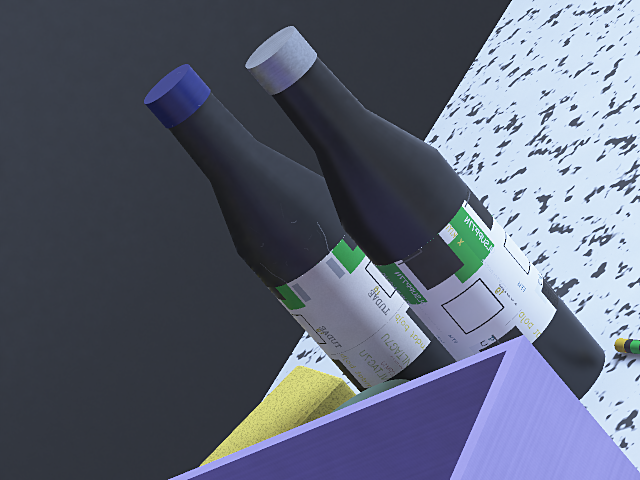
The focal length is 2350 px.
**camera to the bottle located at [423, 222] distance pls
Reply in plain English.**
The camera is 112 cm from the bottle located at [423, 222].

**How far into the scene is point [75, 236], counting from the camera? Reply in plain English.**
It's 172 cm away.

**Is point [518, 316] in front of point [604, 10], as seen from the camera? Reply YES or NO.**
YES

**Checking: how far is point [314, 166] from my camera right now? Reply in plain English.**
Maybe 191 cm.

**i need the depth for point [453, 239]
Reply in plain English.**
About 113 cm.

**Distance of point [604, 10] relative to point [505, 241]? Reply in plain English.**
roughly 46 cm

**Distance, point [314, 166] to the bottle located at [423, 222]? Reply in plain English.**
My estimate is 80 cm.

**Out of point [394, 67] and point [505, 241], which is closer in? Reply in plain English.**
The nearer one is point [505, 241].

